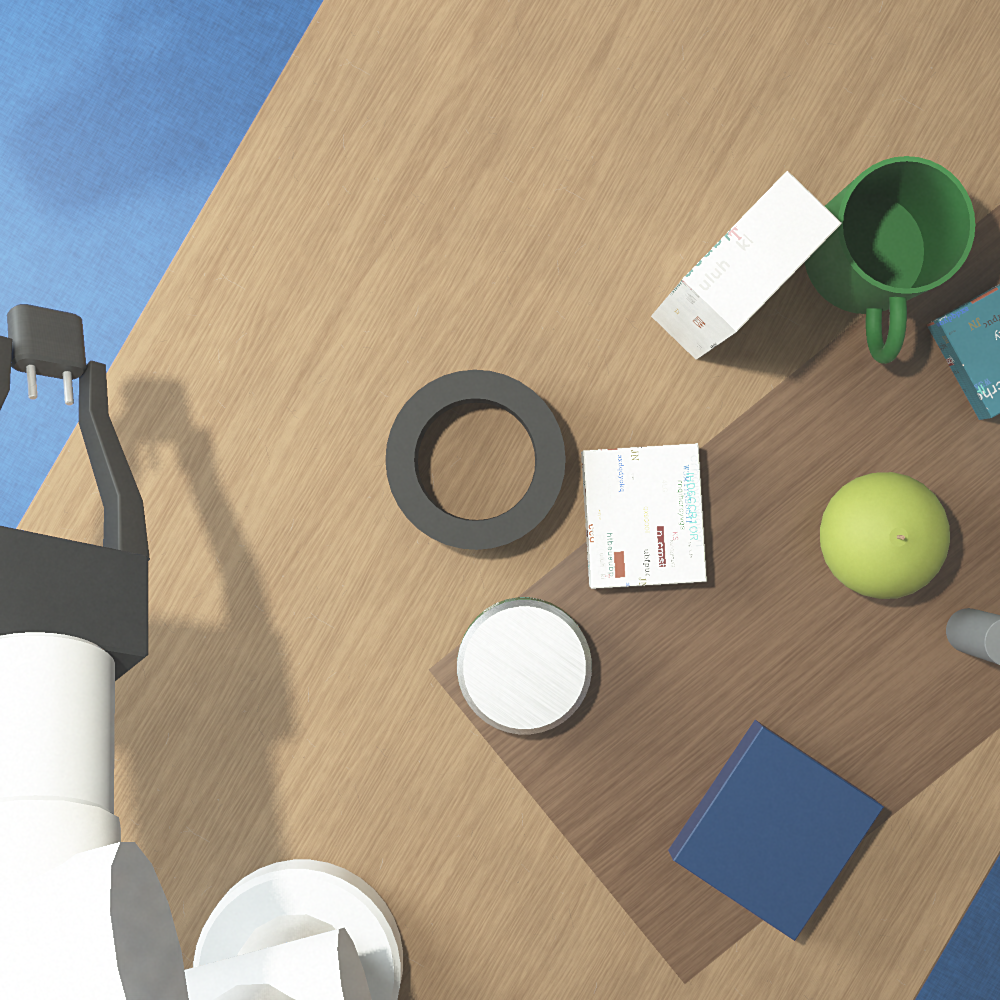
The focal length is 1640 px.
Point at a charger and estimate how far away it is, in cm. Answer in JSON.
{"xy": [47, 346], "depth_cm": 81.3}
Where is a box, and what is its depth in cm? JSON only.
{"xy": [746, 267], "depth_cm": 87.9}
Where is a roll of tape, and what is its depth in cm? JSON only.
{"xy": [449, 398], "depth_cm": 101.6}
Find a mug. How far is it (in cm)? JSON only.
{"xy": [892, 244], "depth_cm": 105.9}
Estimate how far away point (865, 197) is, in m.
1.06
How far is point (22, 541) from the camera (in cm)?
73.9
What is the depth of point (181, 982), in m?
0.71
